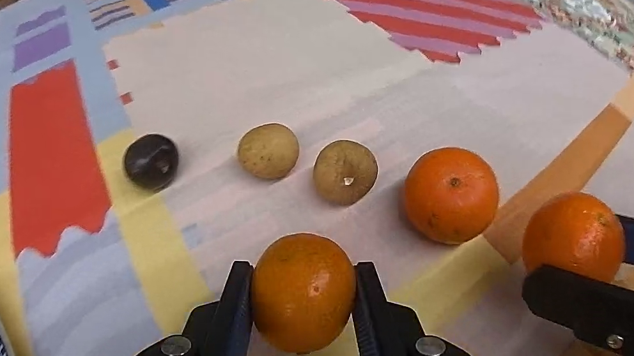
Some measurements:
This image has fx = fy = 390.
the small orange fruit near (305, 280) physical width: 29 mm
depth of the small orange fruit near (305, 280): 104 mm
